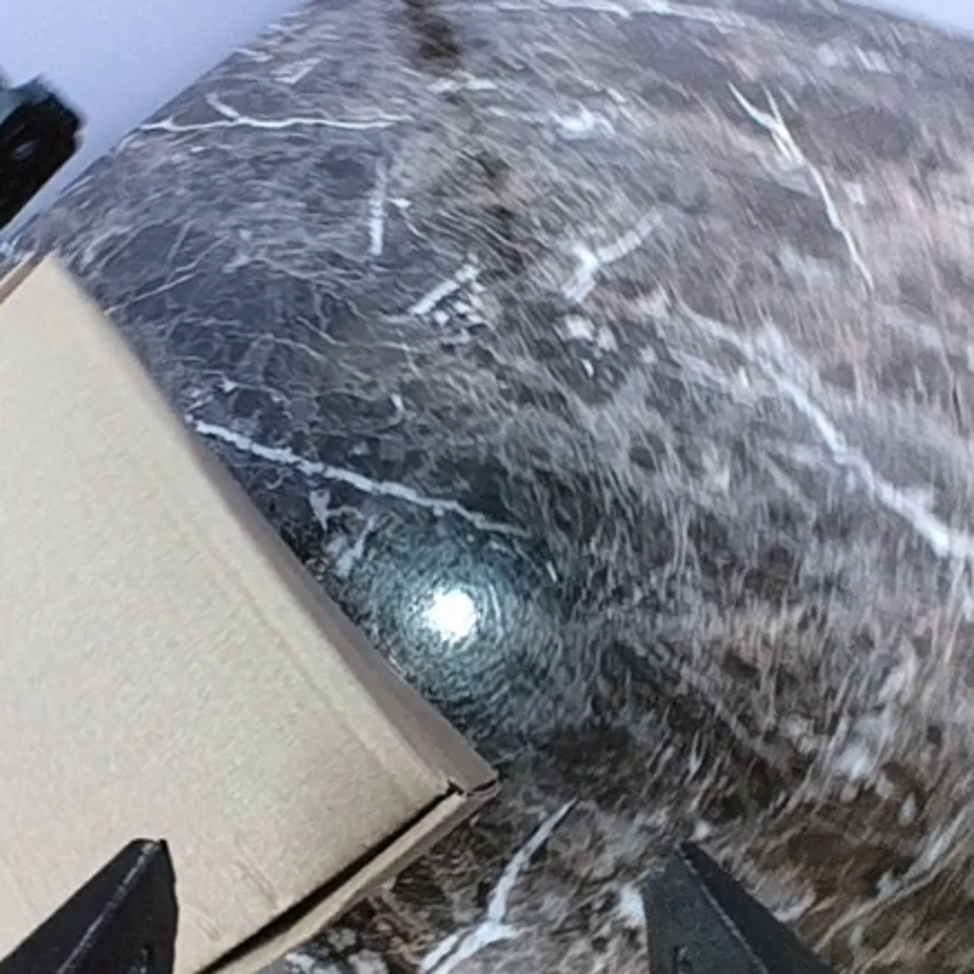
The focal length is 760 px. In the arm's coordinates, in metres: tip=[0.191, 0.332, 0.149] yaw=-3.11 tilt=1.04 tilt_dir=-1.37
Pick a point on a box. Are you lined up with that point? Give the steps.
Box: pixel (61, 648)
Going straight down, the gripper lands at: (543, 910)
Offset right in the image ≈ -0.082 m
Offset up in the image ≈ 0.048 m
Image right, in the arm's axes = (cos(yaw), sin(yaw)) = (cos(-3.11), sin(-3.11)) = (-1.000, -0.032)
Image up, in the arm's axes = (-sin(yaw), cos(yaw)) = (0.032, -1.000)
Move = offset right × image right + offset up × image up = -0.082 × (-1.000, -0.032) + 0.048 × (0.032, -1.000) = (0.084, -0.045) m
Goal = tip + move = (0.191, 0.332) + (0.084, -0.045) = (0.275, 0.287) m
Distance to move = √(0.084² + (-0.045)²) = 0.095 m
Lined up (within 0.02 m)? 0.095 ≥ 0.02, so no
